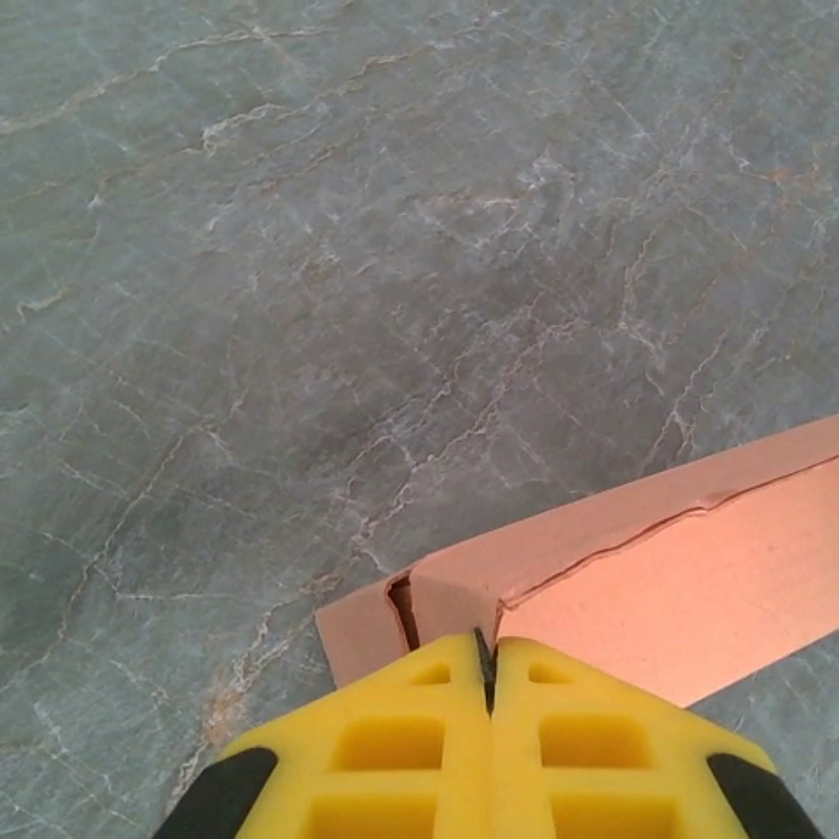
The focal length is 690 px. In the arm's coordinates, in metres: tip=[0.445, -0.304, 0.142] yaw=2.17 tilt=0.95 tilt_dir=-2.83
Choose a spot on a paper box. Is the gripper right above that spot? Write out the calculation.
Paper box: pixel (686, 577)
Spot straight below the gripper: (340, 712)
Offset right in the image ≈ 0.050 m
Offset up in the image ≈ 0.022 m
Image right, in the arm's axes = (cos(yaw), sin(yaw)) = (cos(2.17), sin(2.17)) = (-0.564, 0.826)
Image up, in the arm's axes = (-sin(yaw), cos(yaw)) = (-0.826, -0.564)
Move = offset right × image right + offset up × image up = 0.050 × (-0.564, 0.826) + 0.022 × (-0.826, -0.564) = (-0.046, 0.029) m
Goal = tip + move = (0.445, -0.304) + (-0.046, 0.029) = (0.399, -0.275) m
Length of the move = √((-0.046)² + 0.029²) = 0.054 m
Lined up (within 0.02 m)? 0.054 ≥ 0.02, so no
